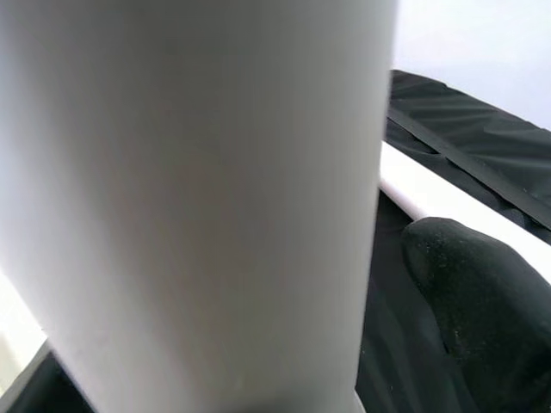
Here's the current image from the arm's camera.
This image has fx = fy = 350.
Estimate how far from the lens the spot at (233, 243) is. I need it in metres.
about 0.05 metres
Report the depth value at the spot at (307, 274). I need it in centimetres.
about 6 centimetres
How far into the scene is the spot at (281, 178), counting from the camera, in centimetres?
about 5 centimetres
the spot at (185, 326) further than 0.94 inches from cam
yep
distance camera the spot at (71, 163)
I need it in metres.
about 0.05 metres
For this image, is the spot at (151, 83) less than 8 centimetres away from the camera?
yep
